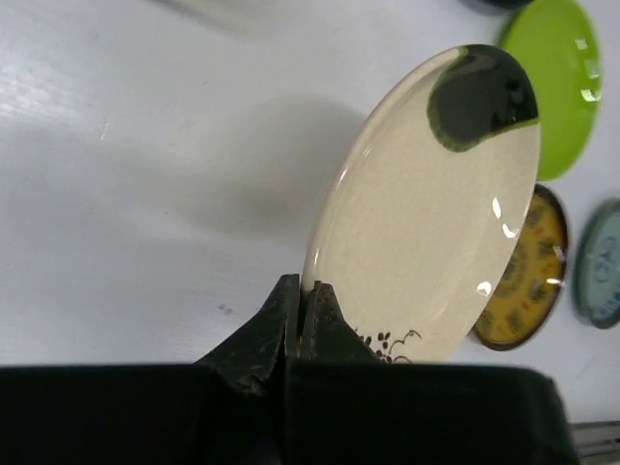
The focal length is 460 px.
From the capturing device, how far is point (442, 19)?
0.321 m

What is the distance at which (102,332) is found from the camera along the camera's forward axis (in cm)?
23.4

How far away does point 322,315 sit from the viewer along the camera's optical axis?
0.107m

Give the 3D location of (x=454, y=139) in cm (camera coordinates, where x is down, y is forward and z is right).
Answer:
(-3.9, 18.8, 6.0)

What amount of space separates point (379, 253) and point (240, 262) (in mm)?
112

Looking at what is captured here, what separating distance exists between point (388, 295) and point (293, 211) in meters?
0.107

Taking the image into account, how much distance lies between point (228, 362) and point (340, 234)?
89 millimetres

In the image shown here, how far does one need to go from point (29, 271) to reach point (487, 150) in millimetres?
217

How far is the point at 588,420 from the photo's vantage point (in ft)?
1.843

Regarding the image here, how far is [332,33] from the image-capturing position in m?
0.276

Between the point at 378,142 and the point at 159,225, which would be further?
the point at 159,225

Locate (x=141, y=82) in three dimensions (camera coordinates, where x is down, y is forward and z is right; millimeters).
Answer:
(-73, 225, -82)

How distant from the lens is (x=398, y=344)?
20.6 cm

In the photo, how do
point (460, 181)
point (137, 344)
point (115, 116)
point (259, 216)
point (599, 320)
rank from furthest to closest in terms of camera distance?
point (599, 320)
point (259, 216)
point (137, 344)
point (115, 116)
point (460, 181)

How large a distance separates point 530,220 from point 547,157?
0.195ft

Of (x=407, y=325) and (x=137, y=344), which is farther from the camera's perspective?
(x=137, y=344)

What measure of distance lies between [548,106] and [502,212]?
240 millimetres

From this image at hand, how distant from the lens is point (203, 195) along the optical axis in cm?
25.1

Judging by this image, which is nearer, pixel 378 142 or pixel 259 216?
pixel 378 142

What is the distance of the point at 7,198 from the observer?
0.669ft

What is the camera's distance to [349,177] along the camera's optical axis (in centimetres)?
14.6

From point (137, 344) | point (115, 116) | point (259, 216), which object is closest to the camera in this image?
point (115, 116)

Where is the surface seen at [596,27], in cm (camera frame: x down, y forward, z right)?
(-19.8, 42.8, 27.6)
